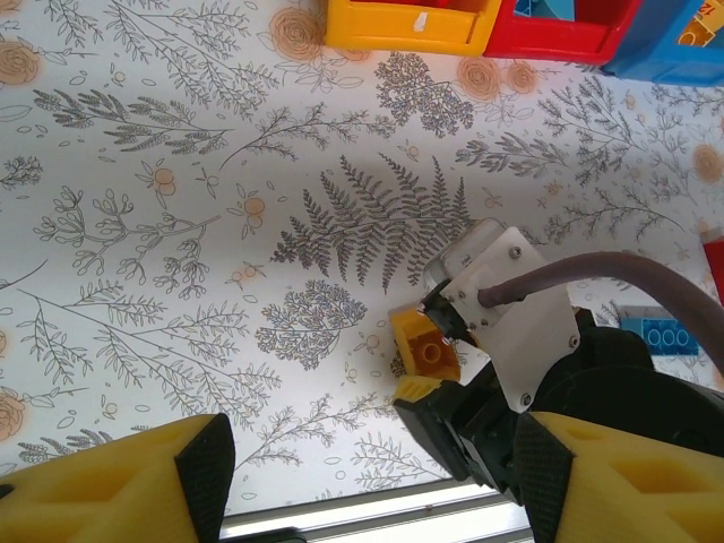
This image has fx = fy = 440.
Q: How big is the sideways gap from the hand to the blue bin @ 649,55, and which way? [millimetres] Use signs: + is right.
A: 220
Q: sideways offset the yellow bin @ 458,28 vs gripper
[millimetres] Positive means right.
A: 62
Q: How far is the fingertip position from the red bin @ 586,40? [millimetres]
A: 373
